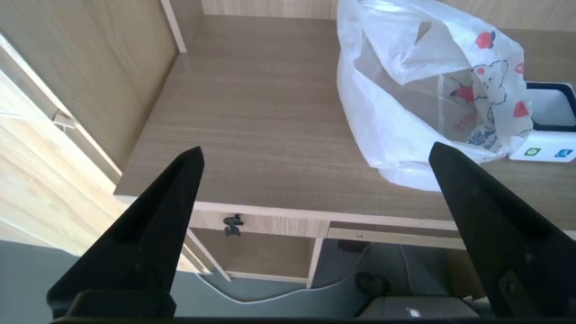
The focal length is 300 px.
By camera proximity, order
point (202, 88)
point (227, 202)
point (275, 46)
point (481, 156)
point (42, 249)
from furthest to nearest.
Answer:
point (42, 249) > point (275, 46) > point (202, 88) > point (227, 202) > point (481, 156)

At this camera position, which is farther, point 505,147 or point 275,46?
point 275,46

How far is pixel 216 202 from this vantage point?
415 mm

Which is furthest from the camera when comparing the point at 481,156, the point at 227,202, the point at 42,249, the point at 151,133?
the point at 42,249

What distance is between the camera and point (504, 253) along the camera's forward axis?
0.086 m

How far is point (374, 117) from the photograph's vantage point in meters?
0.358

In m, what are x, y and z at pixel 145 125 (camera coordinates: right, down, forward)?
(-0.236, -0.071, 0.490)

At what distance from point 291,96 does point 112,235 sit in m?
0.476

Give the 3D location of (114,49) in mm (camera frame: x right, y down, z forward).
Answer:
(-252, -172, 429)

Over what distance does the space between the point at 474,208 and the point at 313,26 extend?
0.642 m

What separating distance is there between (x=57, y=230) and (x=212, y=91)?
0.616 metres

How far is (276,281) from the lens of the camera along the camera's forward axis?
3.371 feet

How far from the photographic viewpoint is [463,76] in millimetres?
524

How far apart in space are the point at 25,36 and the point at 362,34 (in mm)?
377

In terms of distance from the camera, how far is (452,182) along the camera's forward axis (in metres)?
0.113

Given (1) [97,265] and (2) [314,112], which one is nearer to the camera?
(1) [97,265]

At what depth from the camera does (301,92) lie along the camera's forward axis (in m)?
0.537

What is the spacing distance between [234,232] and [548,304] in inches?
17.41

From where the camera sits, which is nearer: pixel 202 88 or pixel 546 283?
pixel 546 283

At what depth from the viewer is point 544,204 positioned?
0.422 m

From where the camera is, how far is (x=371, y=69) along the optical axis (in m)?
0.502

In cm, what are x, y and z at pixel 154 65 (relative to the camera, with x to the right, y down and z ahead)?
(-24.0, -18.5, 53.0)
